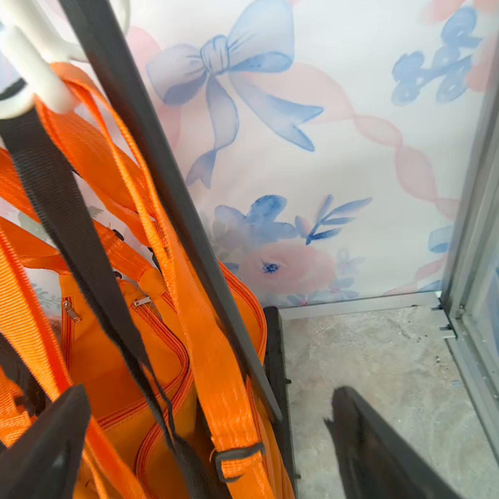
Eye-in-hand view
What is the Euclidean distance from the gripper fingertips to the orange strap at pixel (226, 403)? Roughly is fine. Reply in plain English. Estimated at 4 in.
